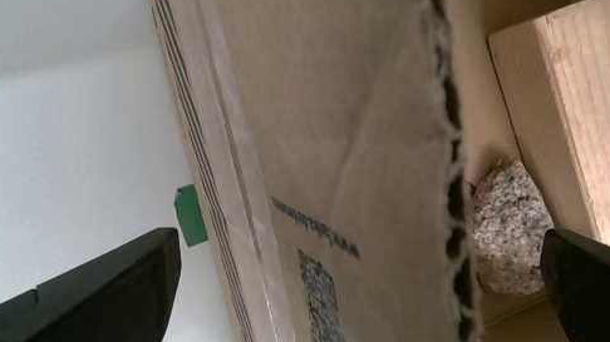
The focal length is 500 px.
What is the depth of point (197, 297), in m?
0.214
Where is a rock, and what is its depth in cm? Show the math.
Location: (511, 219)
Opposite edges: (512, 162), (512, 293)
Apparent span = 293 - 162 = 131 px
Physical span ≈ 6.5 cm
Distance = focal length · physical span / apparent span = 500 · 6.5 / 131 = 24.8 cm
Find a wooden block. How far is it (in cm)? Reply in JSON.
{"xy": [575, 70], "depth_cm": 21.9}
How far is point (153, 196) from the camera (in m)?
0.204
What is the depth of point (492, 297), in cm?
25.9
